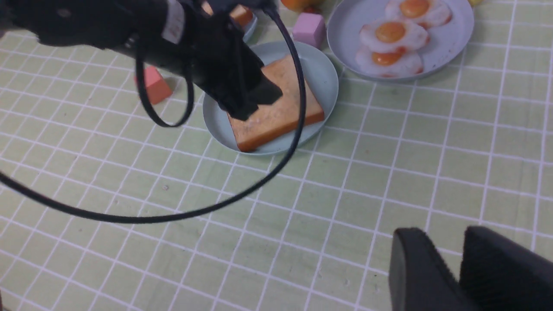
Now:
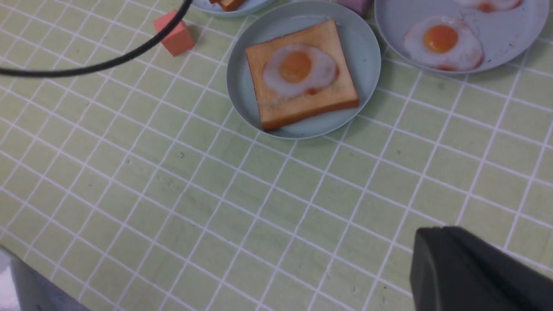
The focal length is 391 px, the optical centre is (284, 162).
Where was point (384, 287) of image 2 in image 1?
[375, 275]
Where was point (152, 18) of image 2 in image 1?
[132, 77]
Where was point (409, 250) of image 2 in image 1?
[390, 236]
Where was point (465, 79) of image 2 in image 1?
[415, 83]
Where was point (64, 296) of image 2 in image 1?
out of view
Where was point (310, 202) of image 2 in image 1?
[292, 209]
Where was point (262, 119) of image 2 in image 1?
[238, 141]
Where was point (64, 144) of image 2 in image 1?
[54, 196]
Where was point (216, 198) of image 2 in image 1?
[203, 221]
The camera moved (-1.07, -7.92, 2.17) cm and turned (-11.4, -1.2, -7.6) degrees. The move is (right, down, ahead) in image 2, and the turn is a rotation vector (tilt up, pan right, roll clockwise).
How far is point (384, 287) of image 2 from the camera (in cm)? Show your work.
In image 1: (375, 275)
Lens distortion: small
With the camera's turn undone = (375, 275) rotated by (11.4, 1.2, 7.6) degrees = (370, 206)
Shift in y = 206 - 287 = -81 px
Pixels from centre = 206 - 162 = 44 px
Depth = (focal length · move down - pixels from centre · move ahead) / shift = (391 · (-7.92) - 44 · 2.17) / (-81) = (-3096.72 - 95.48) / (-81) = -3192.2 / (-81) = 39.4 cm
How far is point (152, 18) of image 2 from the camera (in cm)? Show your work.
In image 1: (132, 77)
Lens distortion: small
With the camera's turn undone = (132, 77) rotated by (11.4, 1.2, 7.6) degrees = (150, -29)
Shift in y = -29 - 18 = -47 px
Pixels from centre = -29 - 162 = -191 px
Depth = (focal length · move down - pixels from centre · move ahead) / shift = (391 · (-7.92) - (-191) · 2.17) / (-47) = (-3096.72 - (-414.47)) / (-47) = -2682.25 / (-47) = 57.1 cm
